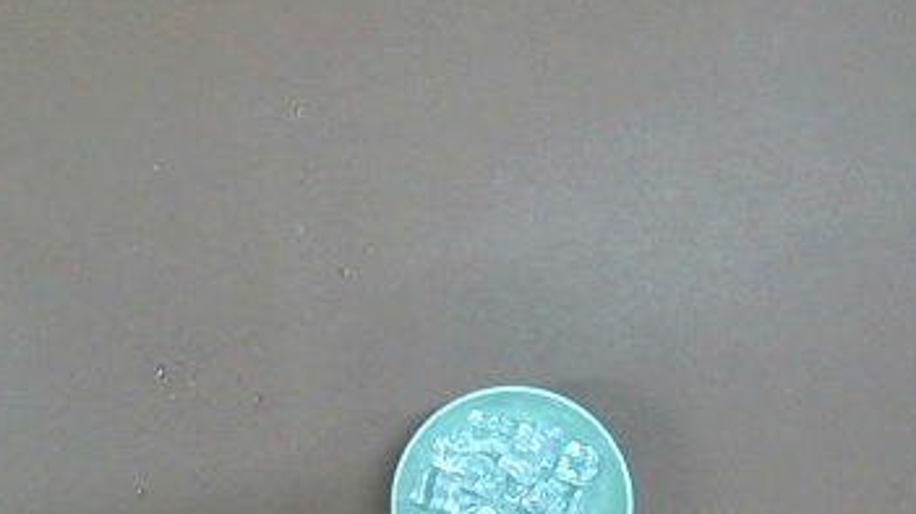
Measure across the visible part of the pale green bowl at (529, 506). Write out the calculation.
Real span ~ 13.7 cm
Edge pixels: (392, 506), (632, 506)
Span in the image = 632 - 392 = 240 px
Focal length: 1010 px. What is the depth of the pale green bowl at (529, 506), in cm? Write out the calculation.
Distance from the camera = focal length * real span / span in the image = 1010 * 13.7 / 240 = 57.7 cm
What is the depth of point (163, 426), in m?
0.612
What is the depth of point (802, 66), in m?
0.602
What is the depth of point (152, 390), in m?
0.611
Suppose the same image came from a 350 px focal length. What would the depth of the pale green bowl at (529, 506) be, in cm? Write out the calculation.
Distance from the camera = focal length * real span / span in the image = 350 * 13.7 / 240 = 20.0 cm
